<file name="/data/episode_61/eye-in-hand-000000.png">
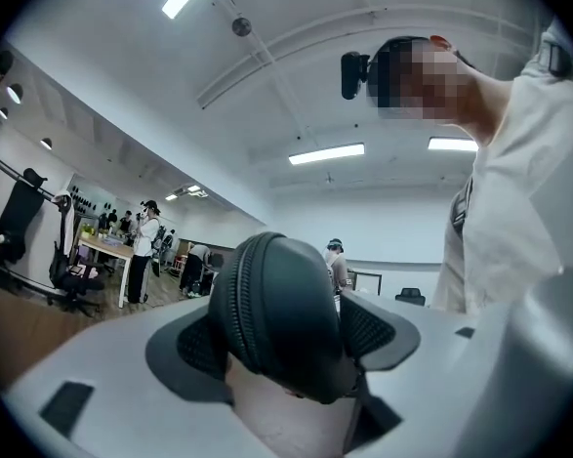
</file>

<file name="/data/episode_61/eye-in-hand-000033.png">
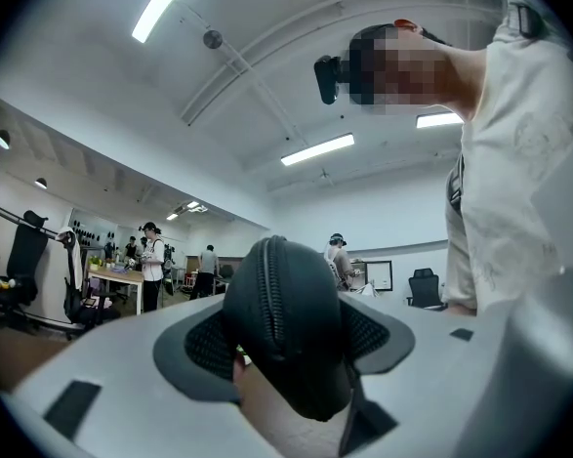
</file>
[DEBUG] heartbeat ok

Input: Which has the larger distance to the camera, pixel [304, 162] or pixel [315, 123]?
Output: pixel [304, 162]
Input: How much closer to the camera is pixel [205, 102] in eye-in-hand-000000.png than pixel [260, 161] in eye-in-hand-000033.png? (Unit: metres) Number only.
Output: 1.15
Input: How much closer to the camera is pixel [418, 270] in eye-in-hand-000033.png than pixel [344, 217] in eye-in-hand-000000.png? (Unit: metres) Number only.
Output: 1.03
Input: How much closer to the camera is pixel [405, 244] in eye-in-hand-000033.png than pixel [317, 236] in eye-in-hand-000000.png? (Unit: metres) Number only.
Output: 0.91
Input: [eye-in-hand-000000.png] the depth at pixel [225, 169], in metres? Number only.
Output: 2.60
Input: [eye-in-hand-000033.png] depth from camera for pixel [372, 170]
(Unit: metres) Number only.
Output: 2.78
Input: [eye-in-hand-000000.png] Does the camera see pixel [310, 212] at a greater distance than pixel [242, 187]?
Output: yes
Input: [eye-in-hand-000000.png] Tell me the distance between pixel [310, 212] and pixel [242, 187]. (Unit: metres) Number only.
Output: 1.67
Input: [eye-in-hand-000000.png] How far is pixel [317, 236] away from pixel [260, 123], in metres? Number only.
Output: 2.61
